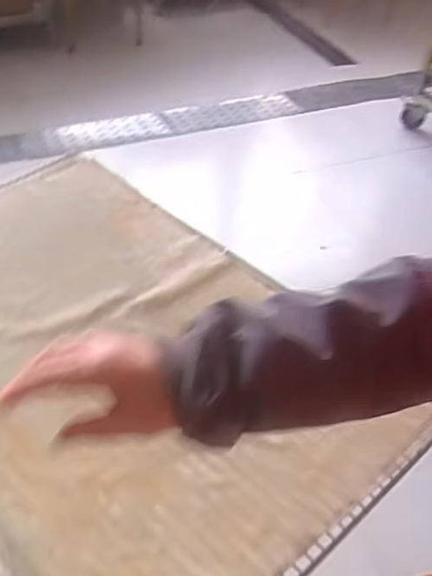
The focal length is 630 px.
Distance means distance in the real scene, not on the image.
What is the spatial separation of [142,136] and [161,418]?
2301mm

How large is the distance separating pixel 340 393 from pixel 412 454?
19.0 cm

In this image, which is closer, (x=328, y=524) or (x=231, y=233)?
(x=328, y=524)

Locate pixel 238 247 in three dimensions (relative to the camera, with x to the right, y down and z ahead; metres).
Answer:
(0.077, -0.145, 2.343)

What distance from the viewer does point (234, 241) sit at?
7.733 feet

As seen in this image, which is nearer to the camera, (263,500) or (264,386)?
(264,386)

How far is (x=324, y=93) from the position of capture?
2.804 metres

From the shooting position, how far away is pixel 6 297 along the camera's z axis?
2.213 feet

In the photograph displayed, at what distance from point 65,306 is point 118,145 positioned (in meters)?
2.009

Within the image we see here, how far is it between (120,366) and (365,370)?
0.550ft

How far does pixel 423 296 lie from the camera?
0.461 meters

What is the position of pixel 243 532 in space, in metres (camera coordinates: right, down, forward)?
(0.022, 0.197, 0.501)

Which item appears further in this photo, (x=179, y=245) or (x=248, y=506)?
(x=179, y=245)

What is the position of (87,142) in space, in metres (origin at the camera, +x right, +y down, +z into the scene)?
(-0.519, -0.582, 2.532)

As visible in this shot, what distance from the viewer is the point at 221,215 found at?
238.3cm

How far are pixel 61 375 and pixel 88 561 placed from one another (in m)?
0.152

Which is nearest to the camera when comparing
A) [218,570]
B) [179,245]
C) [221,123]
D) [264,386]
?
[264,386]

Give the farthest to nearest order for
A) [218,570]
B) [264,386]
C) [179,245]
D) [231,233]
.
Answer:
1. [231,233]
2. [179,245]
3. [218,570]
4. [264,386]

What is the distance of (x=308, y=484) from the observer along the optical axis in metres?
0.542

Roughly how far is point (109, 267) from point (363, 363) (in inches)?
15.00

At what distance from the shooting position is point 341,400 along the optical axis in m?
0.451

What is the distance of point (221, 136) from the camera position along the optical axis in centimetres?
262.2

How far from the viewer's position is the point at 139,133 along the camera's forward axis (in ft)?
8.596
